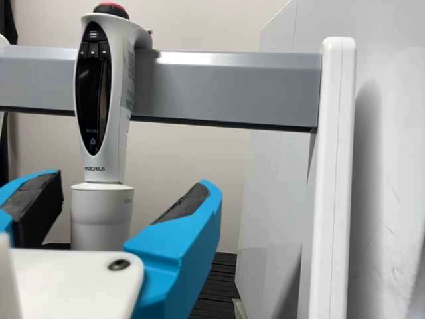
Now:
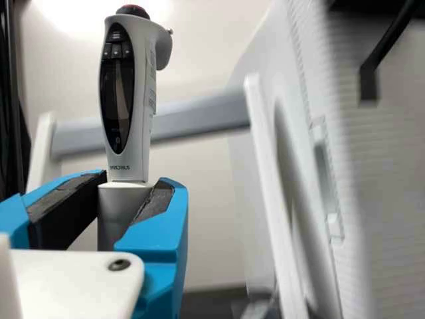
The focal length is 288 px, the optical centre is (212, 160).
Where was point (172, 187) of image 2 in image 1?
on the gripper
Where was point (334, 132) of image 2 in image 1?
out of view
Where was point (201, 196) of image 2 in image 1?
[204, 155]
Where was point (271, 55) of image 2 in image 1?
[365, 20]
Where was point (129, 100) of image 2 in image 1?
moved
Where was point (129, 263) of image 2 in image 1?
on the gripper
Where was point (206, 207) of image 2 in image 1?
[206, 168]
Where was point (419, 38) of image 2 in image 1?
out of view
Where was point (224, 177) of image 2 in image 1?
[234, 139]
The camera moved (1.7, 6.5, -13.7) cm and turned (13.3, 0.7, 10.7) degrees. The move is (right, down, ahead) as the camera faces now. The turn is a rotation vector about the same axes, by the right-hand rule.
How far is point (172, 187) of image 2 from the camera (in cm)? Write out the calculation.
In image 1: it moves with the camera, so can't triangulate
Estimated depth ≈ 12.1 cm
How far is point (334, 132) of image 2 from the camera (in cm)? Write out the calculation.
In image 1: out of view, so can't triangulate
Estimated depth ≈ 25.7 cm
